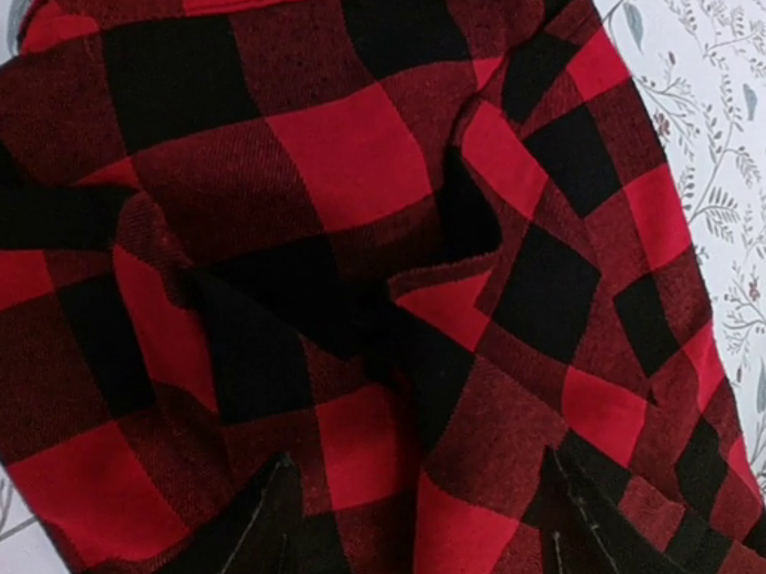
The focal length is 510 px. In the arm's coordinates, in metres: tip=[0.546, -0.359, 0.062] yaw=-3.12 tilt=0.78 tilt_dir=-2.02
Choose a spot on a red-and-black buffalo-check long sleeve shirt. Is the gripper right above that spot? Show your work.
Red-and-black buffalo-check long sleeve shirt: pixel (313, 188)
Spot straight below the gripper: (378, 448)
Offset right in the picture ≈ -0.017 m
Offset up in the picture ≈ 0.066 m
Picture right, in the arm's axes = (cos(yaw), sin(yaw)) = (cos(-3.12), sin(-3.12)) = (-1.000, -0.022)
Picture up, in the arm's axes = (-sin(yaw), cos(yaw)) = (0.022, -1.000)
Move = offset right × picture right + offset up × picture up = -0.017 × (-1.000, -0.022) + 0.066 × (0.022, -1.000) = (0.018, -0.066) m
Target = tip + move = (0.546, -0.359) + (0.018, -0.066) = (0.564, -0.425) m
Length of the move = √(0.018² + (-0.066)²) = 0.068 m
Lined up (within 0.02 m)? 0.068 ≥ 0.02, so no
